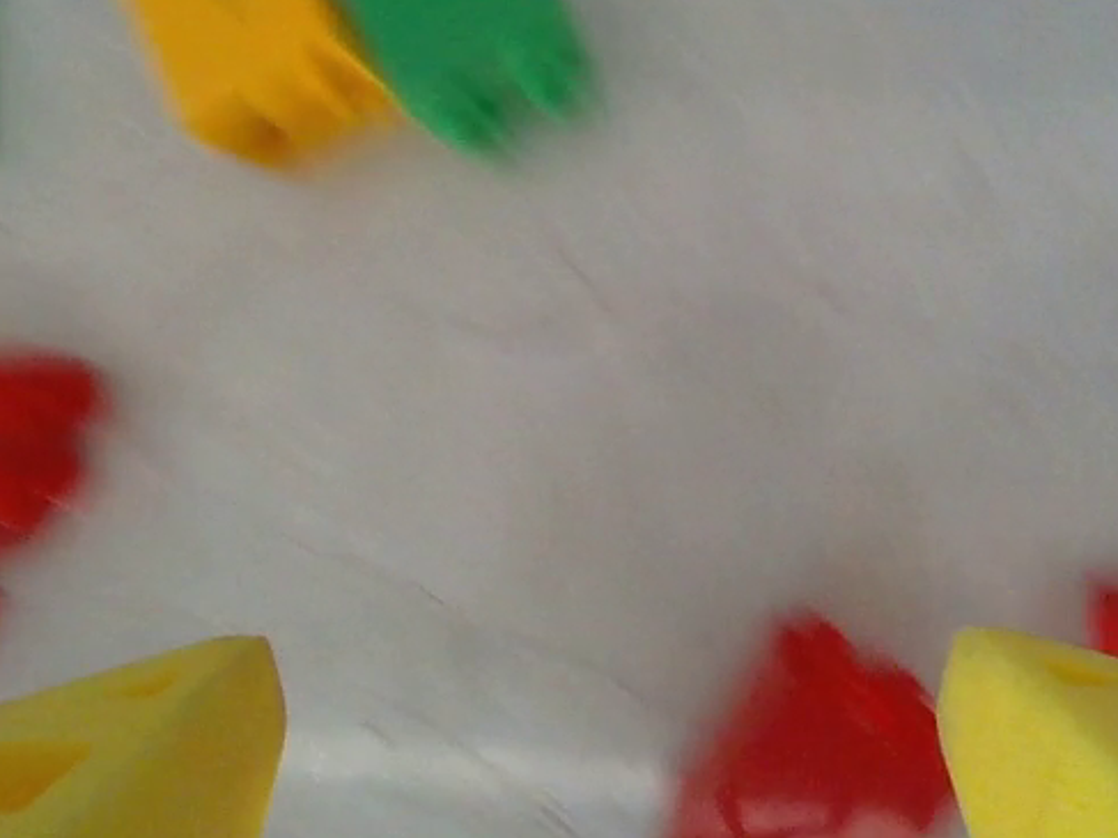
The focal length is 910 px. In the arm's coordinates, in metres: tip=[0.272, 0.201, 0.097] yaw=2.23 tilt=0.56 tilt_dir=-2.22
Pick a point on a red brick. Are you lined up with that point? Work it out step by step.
Red brick: pixel (811, 763)
Spot straight below the gripper: (672, 562)
Offset right in the image ~ 0.024 m
Offset up in the image ~ -0.028 m
Image right, in the arm's axes = (cos(yaw), sin(yaw)) = (cos(2.23), sin(2.23)) = (-0.612, 0.790)
Image up, in the arm's axes = (-sin(yaw), cos(yaw)) = (-0.790, -0.612)
Move = offset right * image right + offset up * image up = 0.024 * (-0.612, 0.790) + (-0.028) * (-0.790, -0.612) = (0.007, 0.036) m
Target = tip + move = (0.272, 0.201) + (0.007, 0.036) = (0.279, 0.237) m
Length of the move = sqrt(0.007**2 + 0.036**2) = 0.037 m
Lined up (within 0.02 m)? 0.037 >= 0.02, so no
